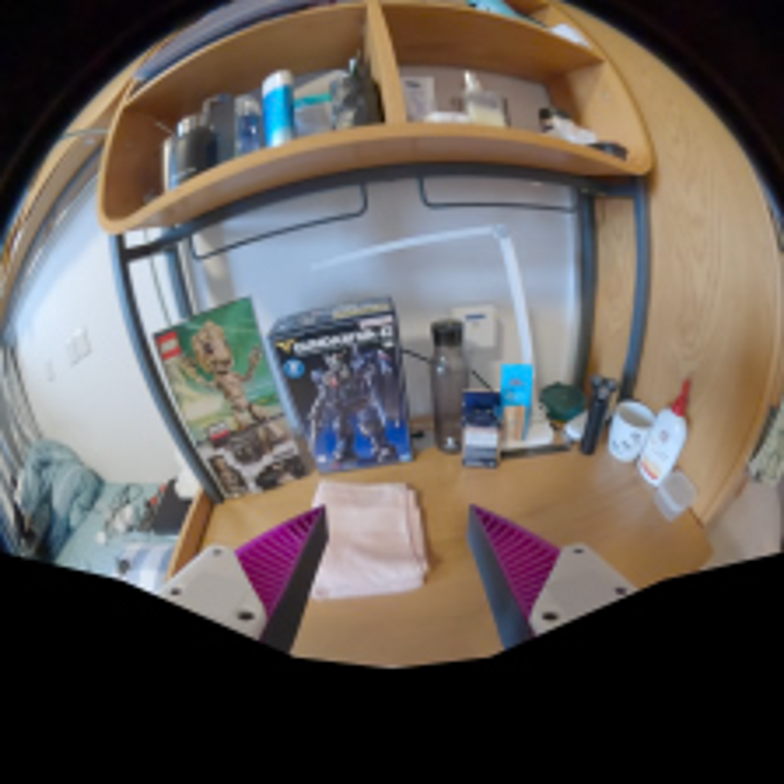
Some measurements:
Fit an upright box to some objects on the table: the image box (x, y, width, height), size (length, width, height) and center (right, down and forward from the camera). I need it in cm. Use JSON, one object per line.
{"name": "pink folded cloth", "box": [312, 480, 115, 118], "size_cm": [19.3, 16.7, 5.2], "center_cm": [-4.0, 22.0, 43.3]}

